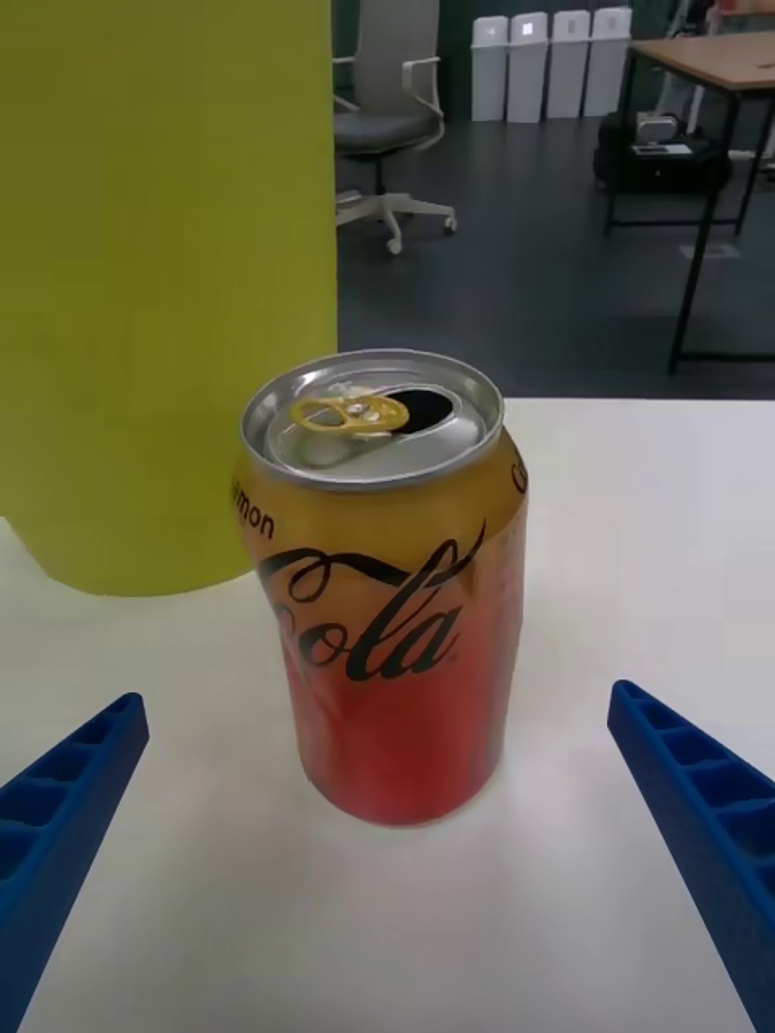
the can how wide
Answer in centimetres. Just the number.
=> 5.4
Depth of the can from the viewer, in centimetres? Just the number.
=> 11.7
